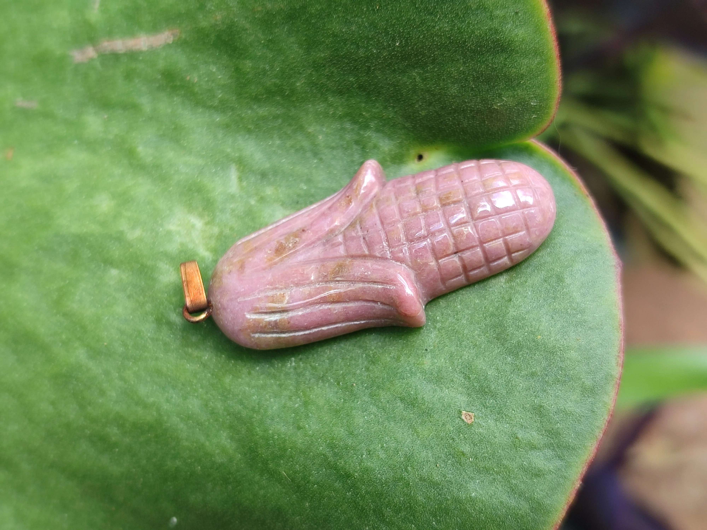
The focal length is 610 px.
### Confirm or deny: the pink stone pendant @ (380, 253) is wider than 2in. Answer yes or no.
no

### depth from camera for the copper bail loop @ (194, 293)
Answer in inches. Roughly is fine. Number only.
3

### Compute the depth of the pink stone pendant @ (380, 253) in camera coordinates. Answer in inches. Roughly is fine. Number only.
3

